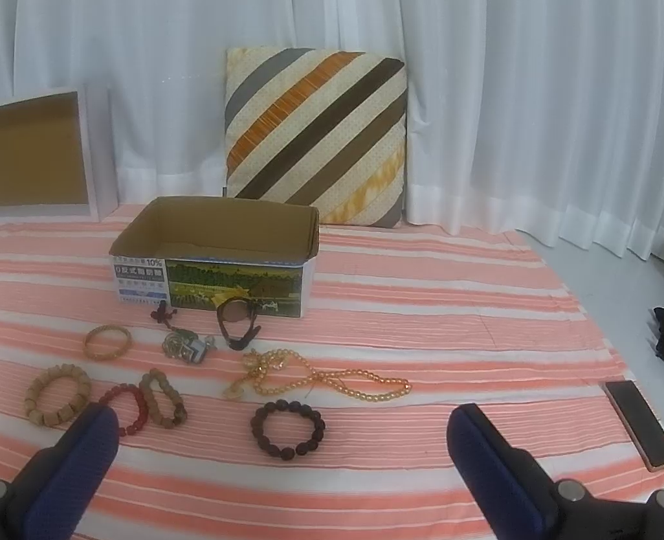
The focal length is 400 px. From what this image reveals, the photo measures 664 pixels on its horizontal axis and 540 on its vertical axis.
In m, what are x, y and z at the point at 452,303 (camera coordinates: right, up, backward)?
(0.197, -0.052, -0.624)

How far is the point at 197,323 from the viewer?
1.671ft

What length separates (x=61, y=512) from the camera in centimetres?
5.9

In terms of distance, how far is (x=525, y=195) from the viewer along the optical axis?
914 mm

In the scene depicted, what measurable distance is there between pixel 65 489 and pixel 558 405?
0.52m

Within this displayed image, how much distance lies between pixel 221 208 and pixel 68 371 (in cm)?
38.0

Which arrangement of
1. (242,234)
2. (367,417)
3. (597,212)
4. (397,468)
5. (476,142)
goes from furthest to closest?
1. (597,212)
2. (476,142)
3. (242,234)
4. (367,417)
5. (397,468)

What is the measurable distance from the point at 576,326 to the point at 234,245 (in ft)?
2.06

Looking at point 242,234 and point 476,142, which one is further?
point 476,142

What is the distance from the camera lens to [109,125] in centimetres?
76.9

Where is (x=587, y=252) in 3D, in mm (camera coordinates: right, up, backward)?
(722, 56, -947)

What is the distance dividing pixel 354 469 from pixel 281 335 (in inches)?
8.53

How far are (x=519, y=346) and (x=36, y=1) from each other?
121.9cm

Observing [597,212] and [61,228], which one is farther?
[597,212]

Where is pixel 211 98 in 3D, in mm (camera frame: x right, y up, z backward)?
(-253, 379, -786)

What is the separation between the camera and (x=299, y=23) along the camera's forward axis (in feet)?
2.50

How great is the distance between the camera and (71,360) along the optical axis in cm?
40.8

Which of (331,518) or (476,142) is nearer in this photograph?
(331,518)

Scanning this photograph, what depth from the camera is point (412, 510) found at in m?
0.30

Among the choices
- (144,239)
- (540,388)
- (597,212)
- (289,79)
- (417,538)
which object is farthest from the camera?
(597,212)

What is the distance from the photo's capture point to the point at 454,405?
1.395ft

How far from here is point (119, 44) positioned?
2.267ft

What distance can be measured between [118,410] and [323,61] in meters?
0.75
